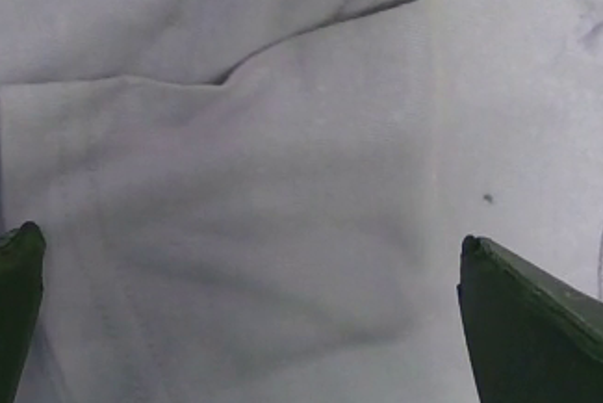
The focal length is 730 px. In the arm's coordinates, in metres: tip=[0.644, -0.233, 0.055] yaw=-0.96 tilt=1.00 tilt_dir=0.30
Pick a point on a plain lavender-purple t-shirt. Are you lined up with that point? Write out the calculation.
Plain lavender-purple t-shirt: pixel (299, 179)
Spot straight below the gripper: (203, 240)
Offset right in the picture ≈ 0.025 m
Offset up in the picture ≈ 0.015 m
Picture right, in the arm's axes = (cos(yaw), sin(yaw)) = (cos(-0.96), sin(-0.96)) = (0.574, -0.819)
Picture up, in the arm's axes = (-sin(yaw), cos(yaw)) = (0.819, 0.574)
Move = offset right × picture right + offset up × picture up = 0.025 × (0.574, -0.819) + 0.015 × (0.819, 0.574) = (0.027, -0.012) m
Target = tip + move = (0.644, -0.233) + (0.027, -0.012) = (0.671, -0.245) m
Distance to move = √(0.027² + (-0.012)²) = 0.030 m
Lined up (within 0.02 m)? 0.030 ≥ 0.02, so no
